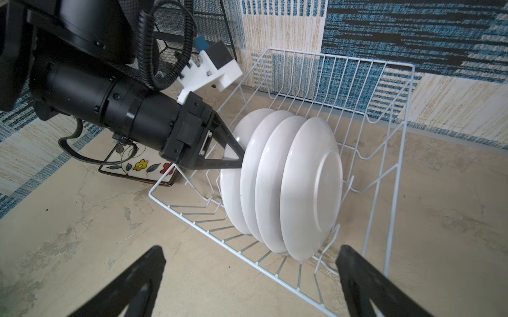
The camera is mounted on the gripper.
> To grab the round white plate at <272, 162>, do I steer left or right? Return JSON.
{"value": "right"}
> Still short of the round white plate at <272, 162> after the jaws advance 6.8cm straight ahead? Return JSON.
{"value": true}
